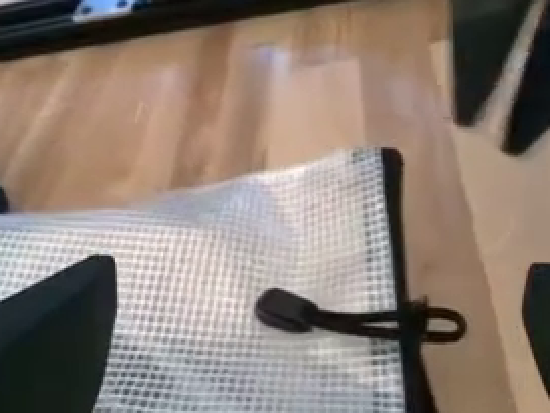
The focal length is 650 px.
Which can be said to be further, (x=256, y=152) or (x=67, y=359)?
(x=256, y=152)

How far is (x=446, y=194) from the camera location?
32.1cm

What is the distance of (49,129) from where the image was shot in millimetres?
449

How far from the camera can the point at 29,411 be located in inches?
2.98

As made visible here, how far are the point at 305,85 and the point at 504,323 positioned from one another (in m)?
0.218

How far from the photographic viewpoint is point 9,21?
1.880ft

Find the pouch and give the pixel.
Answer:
(138, 337)

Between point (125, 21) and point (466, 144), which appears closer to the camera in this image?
point (466, 144)

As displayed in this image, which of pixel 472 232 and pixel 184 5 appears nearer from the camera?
pixel 472 232

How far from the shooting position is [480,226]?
30.1 cm

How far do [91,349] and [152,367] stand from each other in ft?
0.402

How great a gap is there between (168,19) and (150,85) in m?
0.072

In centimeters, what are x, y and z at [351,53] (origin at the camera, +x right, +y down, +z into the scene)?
(5.2, -10.5, 44.2)

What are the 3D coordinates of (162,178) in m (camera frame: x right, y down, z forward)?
(-0.066, -0.017, 0.379)

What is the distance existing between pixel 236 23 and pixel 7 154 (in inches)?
7.79

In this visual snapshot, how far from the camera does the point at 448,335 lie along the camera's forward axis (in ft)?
0.842

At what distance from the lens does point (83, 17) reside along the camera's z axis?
1.684 feet

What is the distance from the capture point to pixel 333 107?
0.398 m
